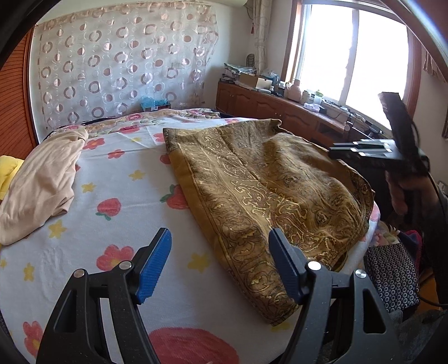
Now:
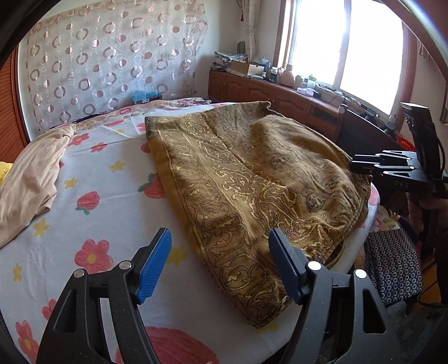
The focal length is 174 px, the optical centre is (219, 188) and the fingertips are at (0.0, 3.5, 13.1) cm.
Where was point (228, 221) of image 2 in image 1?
[250, 233]
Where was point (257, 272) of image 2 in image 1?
[275, 277]
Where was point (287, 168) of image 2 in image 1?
[299, 186]
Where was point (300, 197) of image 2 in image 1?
[310, 213]
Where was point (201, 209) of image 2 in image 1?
[226, 221]
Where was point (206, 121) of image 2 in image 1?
[222, 137]
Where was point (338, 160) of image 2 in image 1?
[344, 178]
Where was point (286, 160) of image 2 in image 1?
[297, 179]
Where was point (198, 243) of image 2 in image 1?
[223, 252]
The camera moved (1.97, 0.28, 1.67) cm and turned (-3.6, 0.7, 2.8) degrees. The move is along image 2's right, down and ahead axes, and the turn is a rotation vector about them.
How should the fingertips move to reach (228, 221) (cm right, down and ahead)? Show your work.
Match in image 1: (250, 233)
Lens distortion: small
Corrected for the turn = (250, 233) rotated by (3.6, -0.7, -2.8) degrees = (249, 220)
Shift in x = 249 − 228 = 21 px
Pixels from centre = 249 − 219 = 30 px
Depth = (focal length × move right − pixels from centre × move ahead) ÷ shift = (174 × 1.97 − 30 × 1.67) ÷ 21 = (342.78 − 50.1) ÷ 21 = 292.68 ÷ 21 = 13.9 cm
Right of the camera = (x − centre x) × depth ÷ focal length = (228 − 219) × 13.9 ÷ 174 = 0.7 cm
Down from the camera = (y − centre y) × depth ÷ focal length = (221 − 188) × 13.9 ÷ 174 = 2.6 cm
From the fingertips = (right, down, depth) − fingertips = (0.7, 2.6, 13.9) − (0.0, 3.5, 13.1) = (0.7, -0.9, 0.8) cm
If I closed now, would that point be between the fingertips? maybe
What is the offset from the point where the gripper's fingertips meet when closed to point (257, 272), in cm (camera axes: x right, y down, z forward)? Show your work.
Match in image 1: (275, 277)
Lens distortion: too large to triangulate
Depth by eye ≈ 10.2 cm
Right of the camera ≈ 2.5 cm
Down from the camera ≈ 5.5 cm
From the fingertips = (right, down, depth) − fingertips = (2.5, 5.5, 10.2) − (0.0, 3.5, 13.1) = (2.5, 2.0, -2.9) cm
If I closed now, would that point be between the fingertips? maybe
